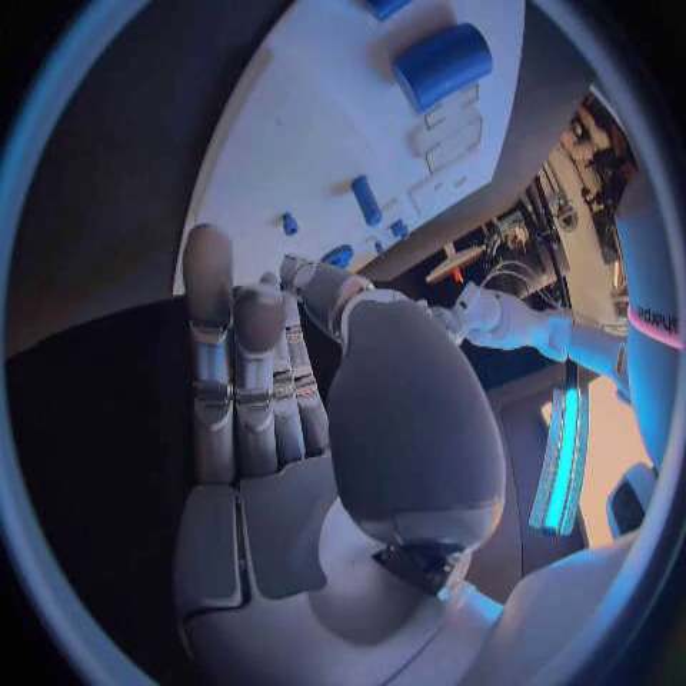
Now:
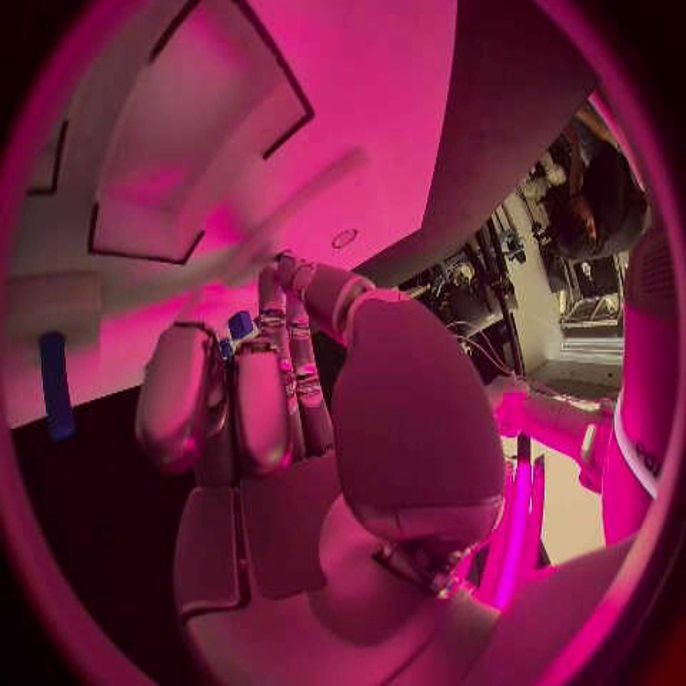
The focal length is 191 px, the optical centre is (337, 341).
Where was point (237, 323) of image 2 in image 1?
[398, 226]
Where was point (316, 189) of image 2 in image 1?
[459, 159]
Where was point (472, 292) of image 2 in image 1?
[526, 253]
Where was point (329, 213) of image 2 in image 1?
[458, 170]
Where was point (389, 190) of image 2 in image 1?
[480, 162]
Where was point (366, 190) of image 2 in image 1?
[472, 161]
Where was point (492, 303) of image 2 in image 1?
[545, 264]
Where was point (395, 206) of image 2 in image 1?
[480, 169]
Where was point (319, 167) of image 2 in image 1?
[464, 151]
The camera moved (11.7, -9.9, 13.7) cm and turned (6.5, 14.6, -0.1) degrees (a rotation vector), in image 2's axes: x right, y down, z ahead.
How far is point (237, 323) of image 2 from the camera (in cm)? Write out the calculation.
In image 1: (398, 226)
Lens distortion: too large to triangulate
Depth ≈ 16.6 cm
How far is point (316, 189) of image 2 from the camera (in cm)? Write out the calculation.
In image 1: (459, 159)
Lens distortion: too large to triangulate
Depth ≈ 8.9 cm
